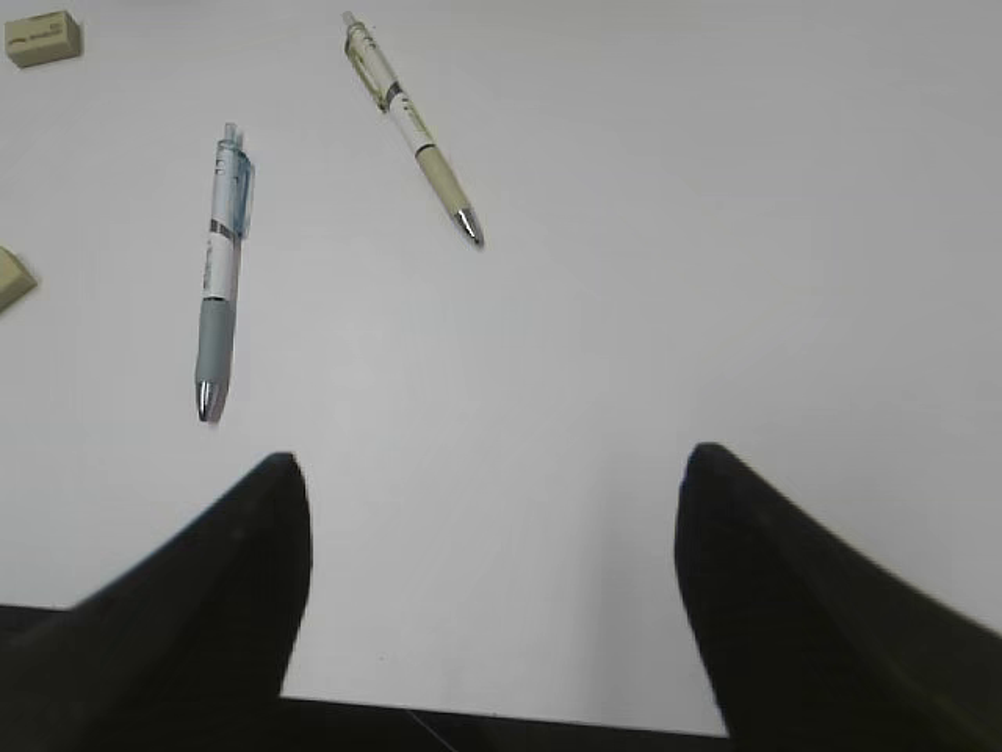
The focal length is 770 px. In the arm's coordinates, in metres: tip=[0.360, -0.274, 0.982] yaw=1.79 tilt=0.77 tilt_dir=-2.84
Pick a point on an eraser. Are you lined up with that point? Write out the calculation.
Eraser: pixel (47, 38)
Going straight down, the gripper lands at: (529, 577)
Error right in the picture ≈ -0.234 m
Error up in the picture ≈ 0.261 m
Picture right, in the arm's axes = (cos(yaw), sin(yaw)) = (cos(1.79), sin(1.79)) = (-0.217, 0.976)
Picture up, in the arm's axes = (-sin(yaw), cos(yaw)) = (-0.976, -0.217)
Move = error right · picture right + error up · picture up = -0.234 · (-0.217, 0.976) + 0.261 · (-0.976, -0.217) = (-0.204, -0.285) m
Goal = tip + move = (0.360, -0.274) + (-0.204, -0.285) = (0.156, -0.559) m
Distance to move = √((-0.204)² + (-0.285)²) = 0.350 m
Lined up (within 0.02 m)? 0.350 ≥ 0.02, so no
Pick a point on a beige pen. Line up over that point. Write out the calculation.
Beige pen: pixel (364, 50)
Going straight down, the gripper lands at: (529, 577)
Error right in the picture ≈ -0.075 m
Error up in the picture ≈ 0.251 m
Picture right, in the arm's axes = (cos(yaw), sin(yaw)) = (cos(1.79), sin(1.79)) = (-0.217, 0.976)
Picture up, in the arm's axes = (-sin(yaw), cos(yaw)) = (-0.976, -0.217)
Move = error right · picture right + error up · picture up = -0.075 · (-0.217, 0.976) + 0.251 · (-0.976, -0.217) = (-0.229, -0.128) m
Goal = tip + move = (0.360, -0.274) + (-0.229, -0.128) = (0.131, -0.402) m
Distance to move = √((-0.229)² + (-0.128)²) = 0.262 m
Lined up to begin with (within 0.02 m)? 0.262 ≥ 0.02, so no
